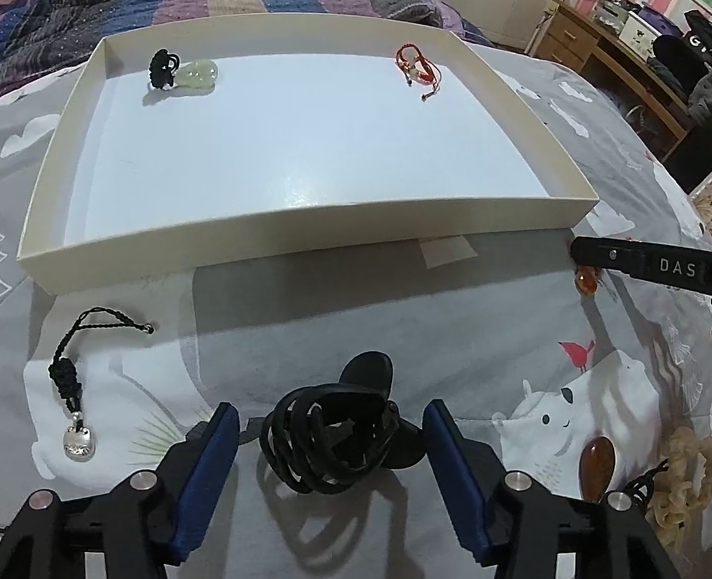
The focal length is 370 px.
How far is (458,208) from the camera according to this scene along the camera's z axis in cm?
17.7

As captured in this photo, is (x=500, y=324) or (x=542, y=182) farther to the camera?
(x=542, y=182)

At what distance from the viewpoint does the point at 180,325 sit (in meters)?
0.15

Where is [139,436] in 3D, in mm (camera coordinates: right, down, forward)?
(-85, 57, 120)

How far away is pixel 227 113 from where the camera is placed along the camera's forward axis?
0.22 m

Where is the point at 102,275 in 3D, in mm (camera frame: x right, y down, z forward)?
(-111, -8, 137)

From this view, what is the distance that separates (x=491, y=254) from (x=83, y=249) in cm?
20.5

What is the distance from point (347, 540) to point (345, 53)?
0.35m

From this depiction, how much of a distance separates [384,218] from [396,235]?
0.067 feet

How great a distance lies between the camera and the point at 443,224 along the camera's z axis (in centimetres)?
18.6

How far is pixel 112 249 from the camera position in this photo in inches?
4.93

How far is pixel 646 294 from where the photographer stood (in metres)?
0.23

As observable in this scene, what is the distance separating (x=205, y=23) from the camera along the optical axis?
23.5 cm

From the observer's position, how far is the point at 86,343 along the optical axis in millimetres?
131

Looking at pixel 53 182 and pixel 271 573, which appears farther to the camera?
pixel 53 182

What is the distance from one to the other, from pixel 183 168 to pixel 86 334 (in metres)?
0.11

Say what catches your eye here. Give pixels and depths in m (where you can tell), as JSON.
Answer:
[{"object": "amber stone", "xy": [598, 465], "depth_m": 0.147}, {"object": "shallow white tray", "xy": [304, 230], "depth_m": 0.159}, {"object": "desk", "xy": [623, 54]}, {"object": "red cord bracelet", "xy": [418, 65]}, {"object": "cream bead bracelet", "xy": [690, 474]}]

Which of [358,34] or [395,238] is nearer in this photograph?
[395,238]
